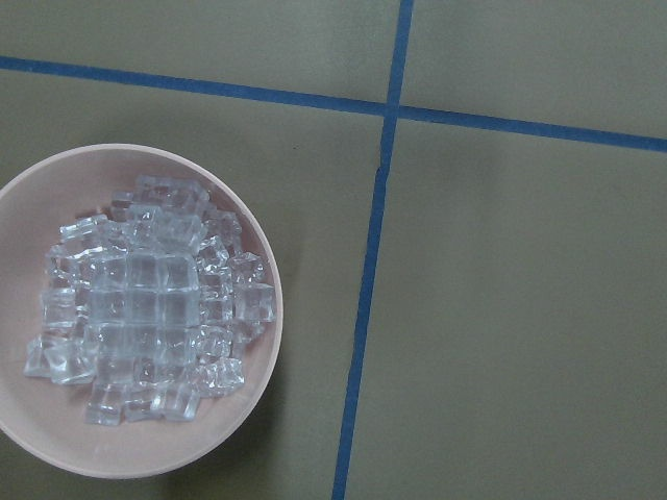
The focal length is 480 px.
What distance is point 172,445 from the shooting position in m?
0.314

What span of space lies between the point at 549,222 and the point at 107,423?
0.356 m

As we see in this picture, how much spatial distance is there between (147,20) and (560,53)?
1.068 ft

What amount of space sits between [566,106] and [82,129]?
0.382 meters

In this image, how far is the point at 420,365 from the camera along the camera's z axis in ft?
1.247

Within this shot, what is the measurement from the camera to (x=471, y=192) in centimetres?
37.7

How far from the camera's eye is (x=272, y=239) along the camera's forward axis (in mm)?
382

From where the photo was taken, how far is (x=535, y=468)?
379mm

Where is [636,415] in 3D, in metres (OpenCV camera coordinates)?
(0.236, 0.131, 0.376)

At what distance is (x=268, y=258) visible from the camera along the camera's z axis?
0.942 feet

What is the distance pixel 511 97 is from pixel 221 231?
0.244 m

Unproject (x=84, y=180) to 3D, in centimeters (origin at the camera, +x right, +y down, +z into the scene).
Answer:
(-16.4, -4.5, 31.6)

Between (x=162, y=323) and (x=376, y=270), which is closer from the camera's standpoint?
(x=162, y=323)

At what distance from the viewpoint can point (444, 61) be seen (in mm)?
376

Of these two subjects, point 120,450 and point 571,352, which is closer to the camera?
point 120,450

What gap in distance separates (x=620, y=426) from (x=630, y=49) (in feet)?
0.967

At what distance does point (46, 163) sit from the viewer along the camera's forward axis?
0.938 ft

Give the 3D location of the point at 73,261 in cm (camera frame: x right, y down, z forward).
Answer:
(-18.1, 0.9, 33.3)

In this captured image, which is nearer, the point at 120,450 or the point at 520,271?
the point at 120,450

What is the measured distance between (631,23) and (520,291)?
0.225 m

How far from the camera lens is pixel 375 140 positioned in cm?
37.9
